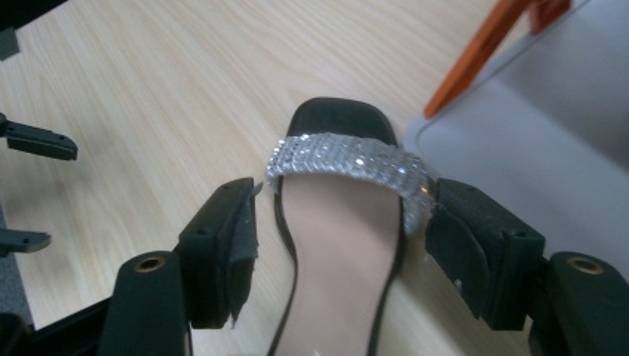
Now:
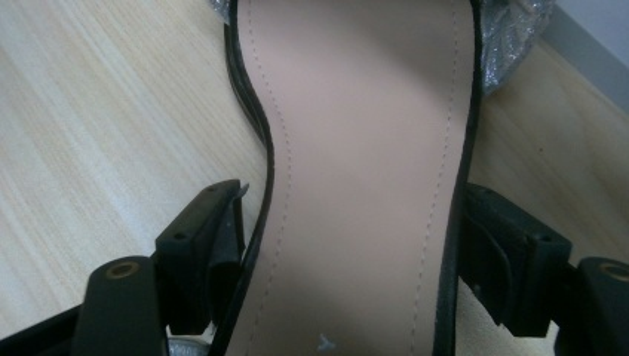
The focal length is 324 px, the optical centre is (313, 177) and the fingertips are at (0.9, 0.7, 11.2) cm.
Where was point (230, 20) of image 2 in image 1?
[278, 190]
